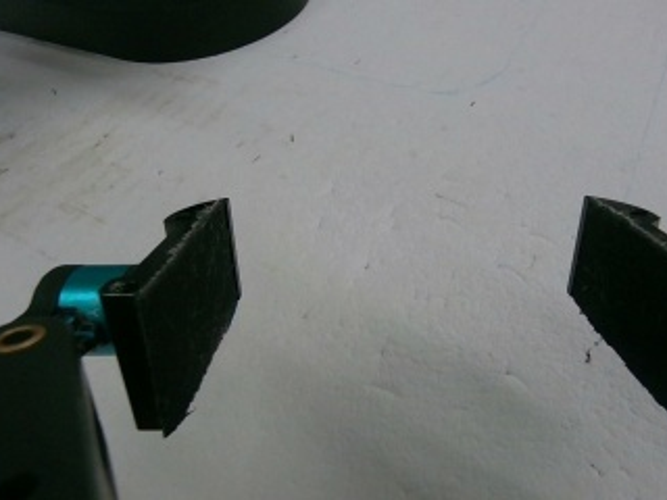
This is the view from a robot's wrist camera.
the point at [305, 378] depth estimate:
5.4 in.
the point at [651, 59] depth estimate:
8.5 in.
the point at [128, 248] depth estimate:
7.1 in.
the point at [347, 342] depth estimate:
5.6 in.
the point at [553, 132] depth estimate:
7.5 in.
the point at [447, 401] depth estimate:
4.9 in.
